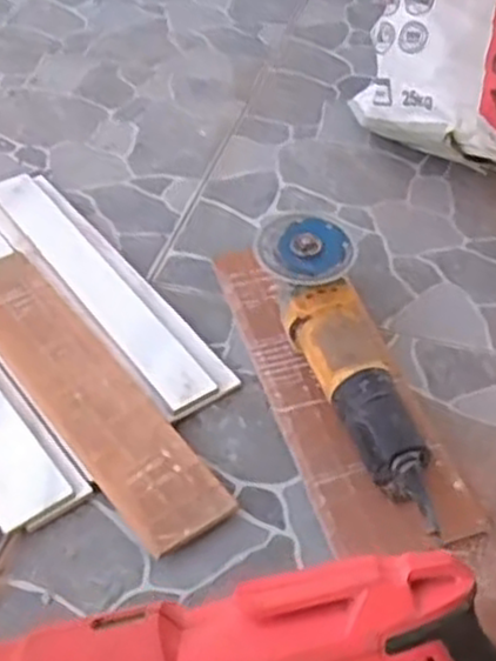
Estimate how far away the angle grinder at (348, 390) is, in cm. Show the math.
Opposite edges: (312, 215), (433, 534)
Physical size ≈ 30.8 cm
Apparent size = √((433 − 312)² + (534 − 215)²) = 341 px
Focal length ≈ 860 px
Distance from the camera = focal length × physical size ÷ apparent size = 860 × 30.8 ÷ 341 = 77.7 cm
